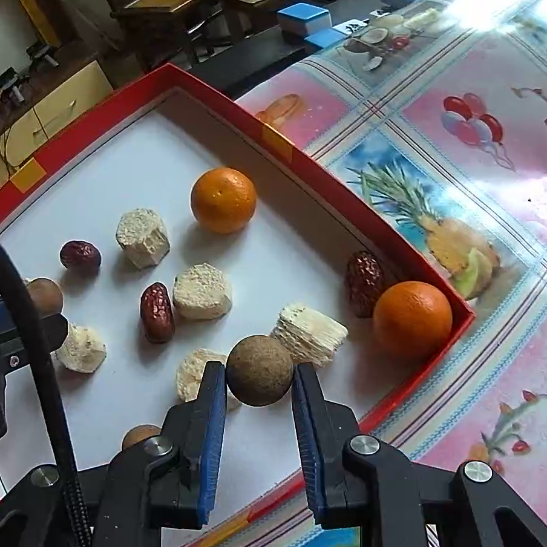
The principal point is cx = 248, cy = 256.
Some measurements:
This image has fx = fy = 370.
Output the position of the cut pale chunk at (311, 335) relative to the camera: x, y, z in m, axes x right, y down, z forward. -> (0.023, 0.022, 0.145)
